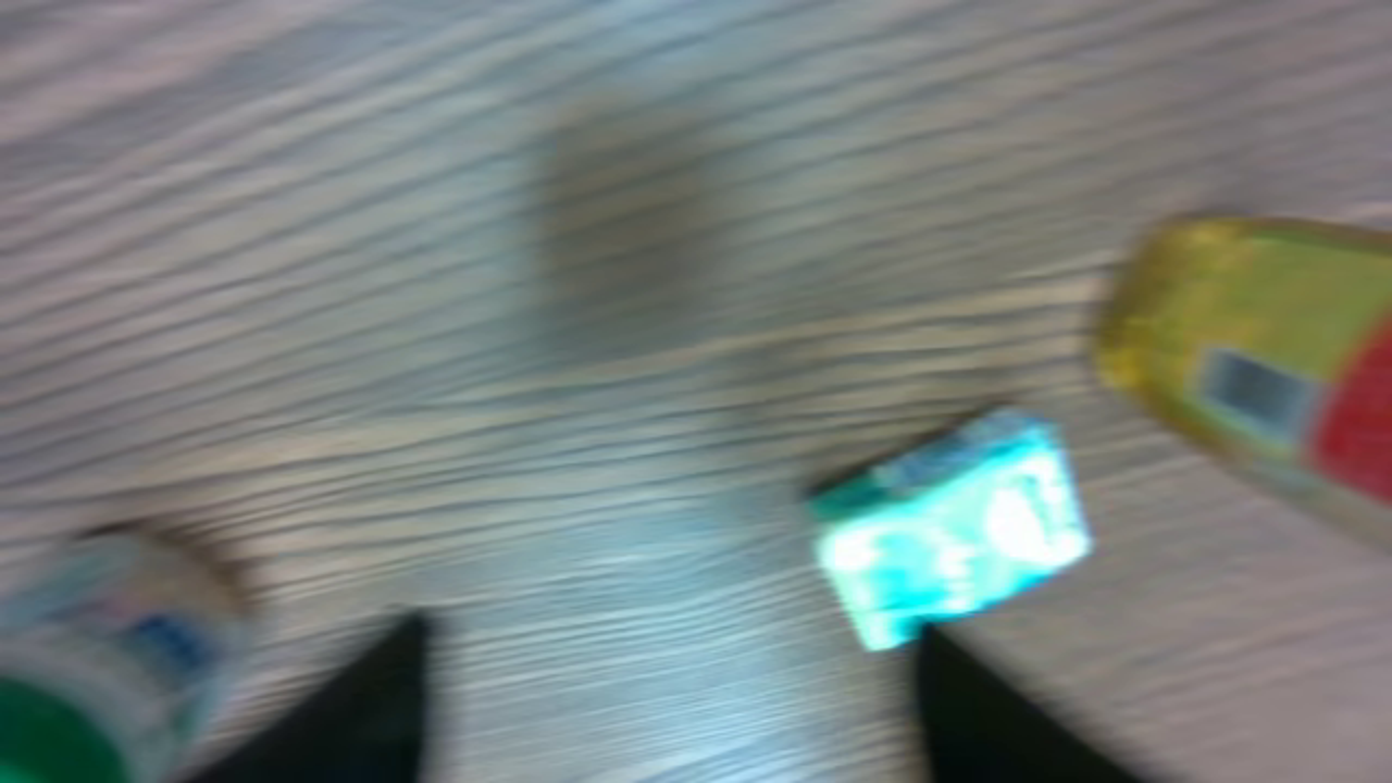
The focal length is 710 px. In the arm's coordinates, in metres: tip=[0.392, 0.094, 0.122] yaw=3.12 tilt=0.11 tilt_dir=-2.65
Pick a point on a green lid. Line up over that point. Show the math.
Green lid: pixel (55, 747)
Spot straight below the gripper: (650, 352)
Gap right in the image ≈ -0.137 m
Gap up in the image ≈ -0.065 m
Image right, in the arm's axes = (cos(yaw), sin(yaw)) = (cos(3.12), sin(3.12)) = (-1.000, 0.022)
Image up, in the arm's axes = (-sin(yaw), cos(yaw)) = (-0.022, -1.000)
Move = gap right · image right + gap up · image up = -0.137 · (-1.000, 0.022) + (-0.065) · (-0.022, -1.000) = (0.138, 0.062) m
Goal = tip + move = (0.392, 0.094) + (0.138, 0.062) = (0.530, 0.156) m
Distance to move = √(0.138² + 0.062²) = 0.151 m
Lined up to begin with (within 0.02 m)? 0.151 ≥ 0.02, so no
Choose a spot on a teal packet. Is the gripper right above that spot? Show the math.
Teal packet: pixel (953, 525)
Spot straight below the gripper: (650, 352)
Gap right in the image ≈ 0.087 m
Gap up in the image ≈ -0.044 m
Image right, in the arm's axes = (cos(yaw), sin(yaw)) = (cos(3.12), sin(3.12)) = (-1.000, 0.022)
Image up, in the arm's axes = (-sin(yaw), cos(yaw)) = (-0.022, -1.000)
Move = gap right · image right + gap up · image up = 0.087 · (-1.000, 0.022) + (-0.044) · (-0.022, -1.000) = (-0.086, 0.046) m
Goal = tip + move = (0.392, 0.094) + (-0.086, 0.046) = (0.306, 0.140) m
Distance to move = √((-0.086)² + 0.046²) = 0.098 m
Lined up (within 0.02 m)? 0.098 ≥ 0.02, so no
